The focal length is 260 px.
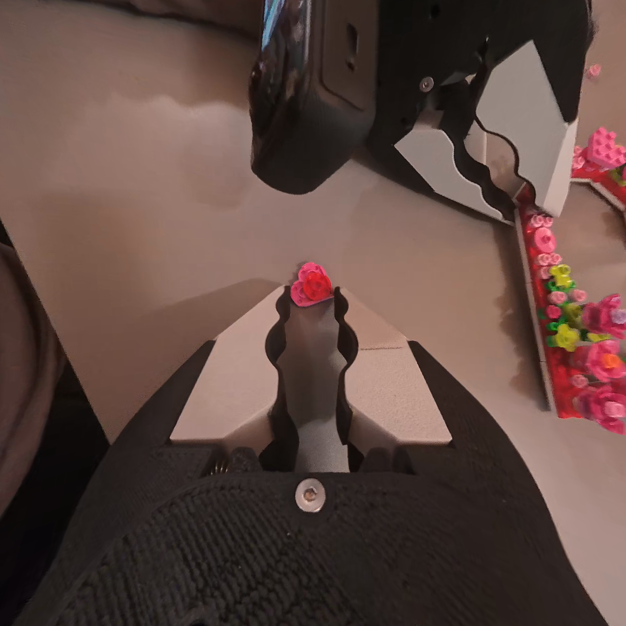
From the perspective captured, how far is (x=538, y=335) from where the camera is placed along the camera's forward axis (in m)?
0.16

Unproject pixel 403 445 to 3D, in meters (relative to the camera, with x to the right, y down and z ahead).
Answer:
(0.022, 0.032, 0.063)

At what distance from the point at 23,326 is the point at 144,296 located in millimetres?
114

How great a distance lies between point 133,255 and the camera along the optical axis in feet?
0.49

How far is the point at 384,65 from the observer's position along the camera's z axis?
11.6cm

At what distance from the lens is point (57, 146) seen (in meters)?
0.15

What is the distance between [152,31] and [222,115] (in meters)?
0.08

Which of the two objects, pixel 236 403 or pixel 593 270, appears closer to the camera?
pixel 236 403

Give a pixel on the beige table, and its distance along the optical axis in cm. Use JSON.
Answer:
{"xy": [135, 169], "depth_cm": 15.8}

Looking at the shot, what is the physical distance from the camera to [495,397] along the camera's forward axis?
0.518 ft

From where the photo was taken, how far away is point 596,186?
18.3cm

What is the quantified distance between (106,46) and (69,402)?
0.25 m

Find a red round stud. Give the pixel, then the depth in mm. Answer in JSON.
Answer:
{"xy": [310, 284], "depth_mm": 146}

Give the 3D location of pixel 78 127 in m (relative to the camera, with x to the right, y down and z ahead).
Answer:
(-0.141, -0.111, 0.158)

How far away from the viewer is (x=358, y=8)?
0.209 ft

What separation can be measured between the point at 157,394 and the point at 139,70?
0.21 metres

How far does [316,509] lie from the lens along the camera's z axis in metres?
0.05

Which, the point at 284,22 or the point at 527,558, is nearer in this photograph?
the point at 527,558

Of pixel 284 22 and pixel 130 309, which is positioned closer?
pixel 284 22
